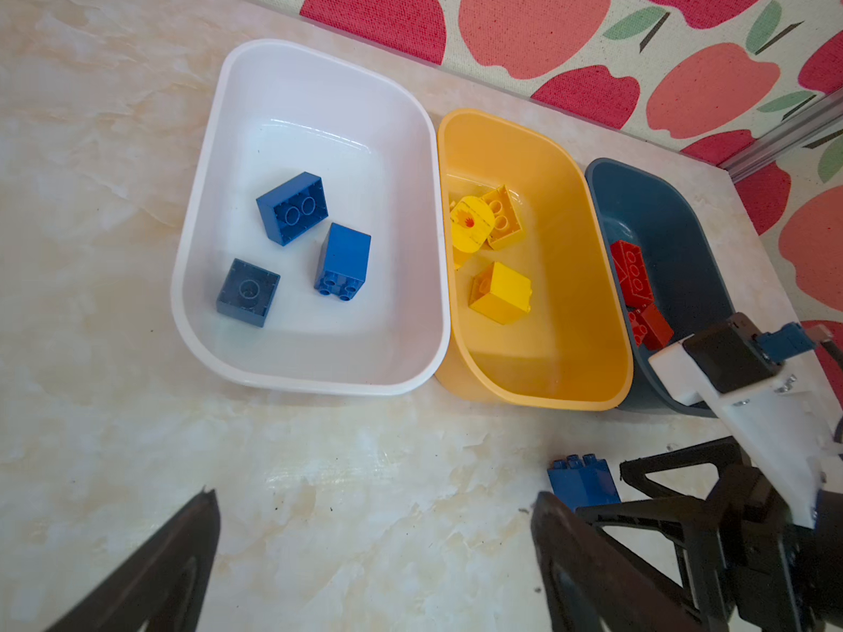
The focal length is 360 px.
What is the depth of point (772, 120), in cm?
60.0
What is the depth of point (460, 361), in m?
0.23
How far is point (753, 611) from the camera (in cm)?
17.0
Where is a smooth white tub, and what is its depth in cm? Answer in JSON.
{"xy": [196, 222], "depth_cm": 20.1}
